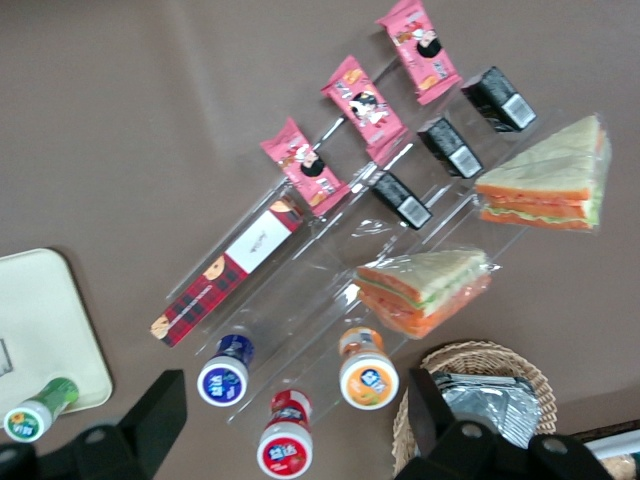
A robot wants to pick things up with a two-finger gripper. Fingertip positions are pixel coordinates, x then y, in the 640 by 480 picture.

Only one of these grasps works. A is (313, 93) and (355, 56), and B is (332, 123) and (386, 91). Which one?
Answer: B

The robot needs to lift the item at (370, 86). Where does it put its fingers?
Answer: [[342, 128], [384, 94]]

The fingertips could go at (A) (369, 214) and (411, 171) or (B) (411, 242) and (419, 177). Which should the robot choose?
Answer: A

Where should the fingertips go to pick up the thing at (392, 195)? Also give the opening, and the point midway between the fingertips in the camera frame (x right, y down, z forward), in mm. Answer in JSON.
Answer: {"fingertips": [[360, 191], [432, 210]], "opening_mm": 89, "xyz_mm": [85, -46, 452]}

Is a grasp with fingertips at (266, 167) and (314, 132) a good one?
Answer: Yes

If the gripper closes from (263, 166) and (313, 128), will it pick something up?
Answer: Yes

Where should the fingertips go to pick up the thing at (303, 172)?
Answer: [[278, 169], [313, 142]]

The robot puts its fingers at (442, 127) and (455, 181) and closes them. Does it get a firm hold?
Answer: No

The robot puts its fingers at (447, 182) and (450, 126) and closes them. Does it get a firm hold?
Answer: No

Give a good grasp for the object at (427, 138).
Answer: [[423, 174], [467, 122]]

